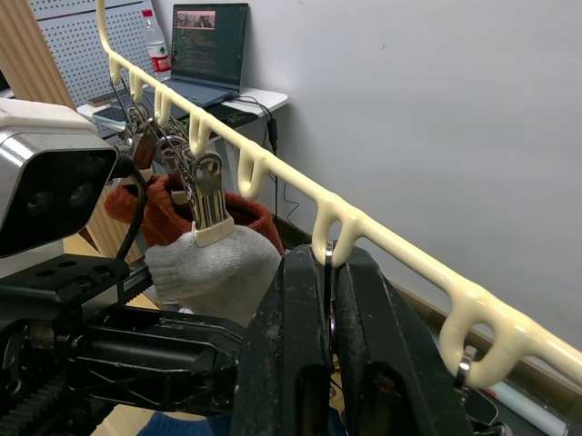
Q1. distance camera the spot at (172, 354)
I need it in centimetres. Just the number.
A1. 10.8

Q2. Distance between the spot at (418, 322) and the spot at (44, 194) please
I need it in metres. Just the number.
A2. 0.118

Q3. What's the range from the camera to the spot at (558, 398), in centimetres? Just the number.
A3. 85.1

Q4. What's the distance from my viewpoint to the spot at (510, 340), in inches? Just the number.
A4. 2.5

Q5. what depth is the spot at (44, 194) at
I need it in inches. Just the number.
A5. 4.5

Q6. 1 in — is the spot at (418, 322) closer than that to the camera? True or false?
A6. False

